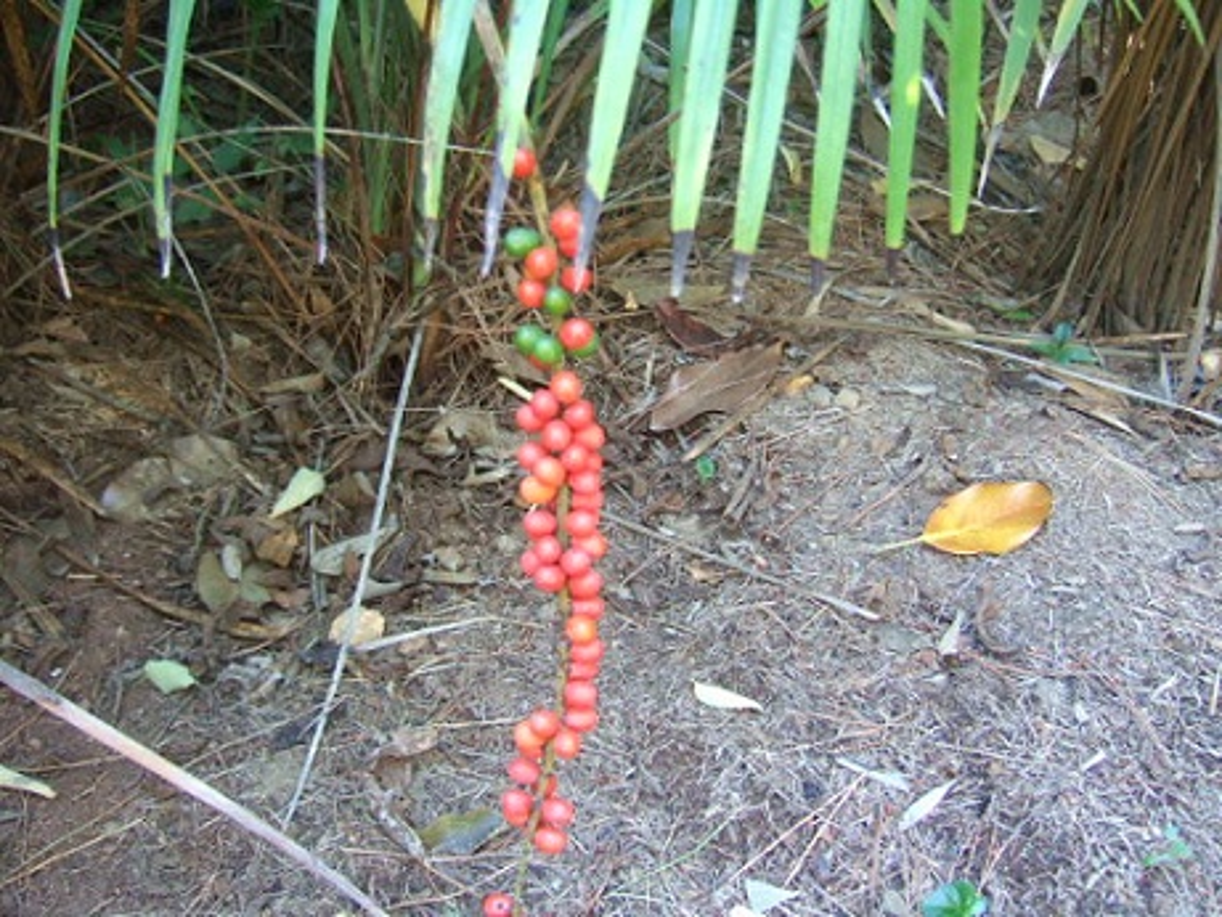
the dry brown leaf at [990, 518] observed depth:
1.185 m
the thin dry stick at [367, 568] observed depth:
1.141 m
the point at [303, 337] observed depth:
1.270 m
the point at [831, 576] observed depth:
1.182 m
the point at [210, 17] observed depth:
1.326 m
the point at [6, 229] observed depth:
1.204 m
